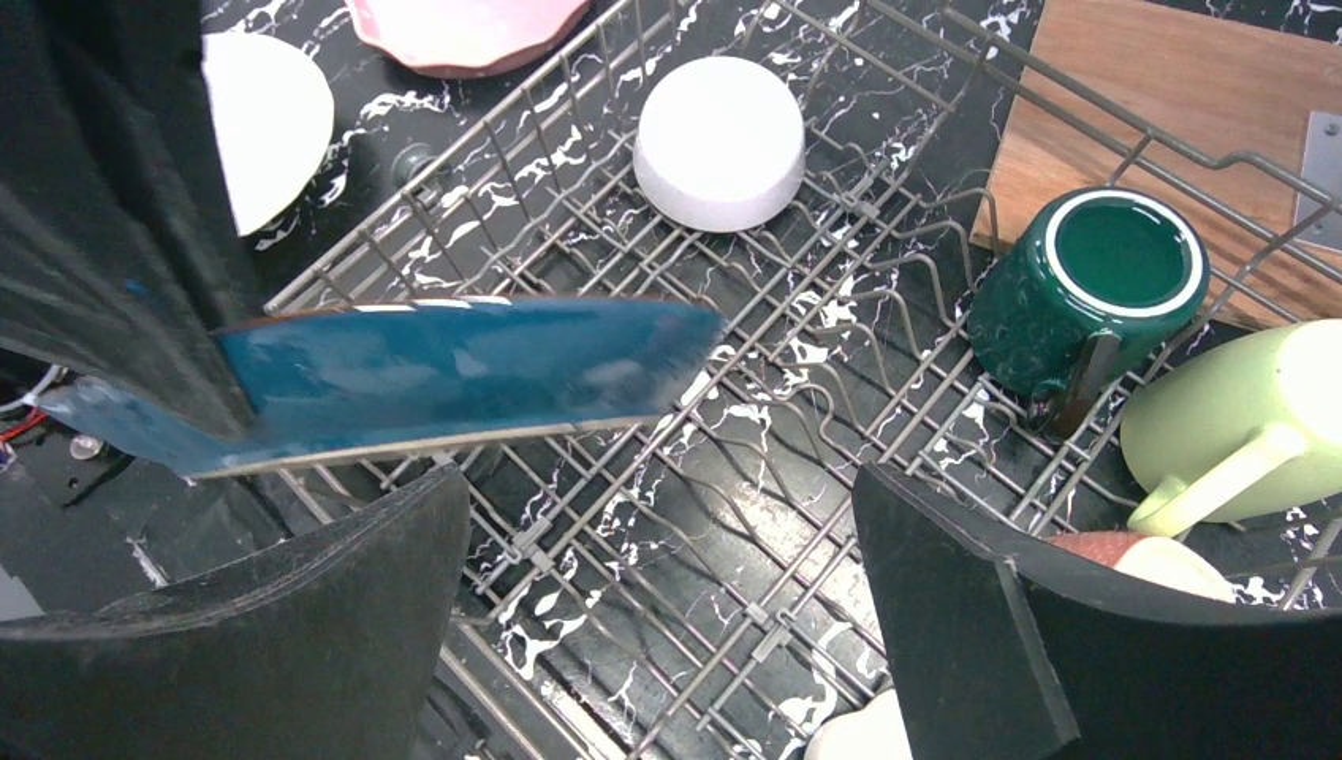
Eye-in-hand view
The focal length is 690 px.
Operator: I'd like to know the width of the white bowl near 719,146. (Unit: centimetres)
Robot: 10.2 cm
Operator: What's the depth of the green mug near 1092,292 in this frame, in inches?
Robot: 12.2 in
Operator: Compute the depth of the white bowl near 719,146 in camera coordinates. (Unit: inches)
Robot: 15.4 in
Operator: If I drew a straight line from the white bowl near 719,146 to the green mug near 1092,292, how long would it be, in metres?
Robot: 0.207 m
